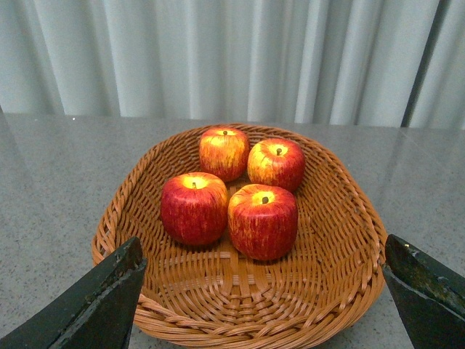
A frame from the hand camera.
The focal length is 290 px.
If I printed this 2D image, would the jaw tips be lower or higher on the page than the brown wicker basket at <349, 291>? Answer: higher
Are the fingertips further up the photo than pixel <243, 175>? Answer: nope
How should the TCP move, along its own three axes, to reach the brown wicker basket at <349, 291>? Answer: right by 6.4cm, then down by 8.2cm, then forward by 4.3cm
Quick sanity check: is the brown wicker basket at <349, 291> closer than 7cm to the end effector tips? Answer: nope
